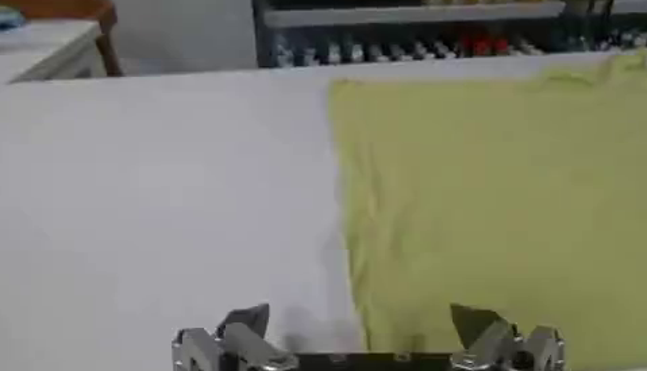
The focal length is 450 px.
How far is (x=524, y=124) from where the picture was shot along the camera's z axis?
451 mm

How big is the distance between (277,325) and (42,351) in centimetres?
12.3

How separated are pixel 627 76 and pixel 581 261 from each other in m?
0.413

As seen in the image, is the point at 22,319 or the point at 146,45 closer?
the point at 22,319

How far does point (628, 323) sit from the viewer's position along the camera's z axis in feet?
0.764

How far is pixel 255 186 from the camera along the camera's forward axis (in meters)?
0.365

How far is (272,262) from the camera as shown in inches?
11.28

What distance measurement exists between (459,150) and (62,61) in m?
0.694

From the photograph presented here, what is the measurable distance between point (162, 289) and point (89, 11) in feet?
4.847

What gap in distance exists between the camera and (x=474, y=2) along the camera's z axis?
130.9cm

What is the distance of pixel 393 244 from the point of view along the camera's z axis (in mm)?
294

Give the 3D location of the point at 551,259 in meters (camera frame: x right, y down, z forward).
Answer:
(0.145, 0.047, 0.277)

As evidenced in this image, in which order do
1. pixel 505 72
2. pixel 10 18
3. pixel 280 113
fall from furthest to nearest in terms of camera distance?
pixel 10 18
pixel 505 72
pixel 280 113

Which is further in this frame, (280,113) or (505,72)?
(505,72)

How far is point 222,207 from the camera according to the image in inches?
13.43

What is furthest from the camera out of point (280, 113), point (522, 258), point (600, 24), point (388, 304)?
point (600, 24)

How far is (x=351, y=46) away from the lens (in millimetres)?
1423

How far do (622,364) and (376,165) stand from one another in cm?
22.8

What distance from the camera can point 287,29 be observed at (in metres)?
1.486

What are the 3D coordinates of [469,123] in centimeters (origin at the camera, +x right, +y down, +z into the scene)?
(14.9, -6.3, 45.4)

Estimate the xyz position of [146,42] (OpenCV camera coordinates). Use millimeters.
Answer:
(-711, -574, 1828)

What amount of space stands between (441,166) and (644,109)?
0.274m

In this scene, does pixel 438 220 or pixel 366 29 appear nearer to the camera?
pixel 438 220
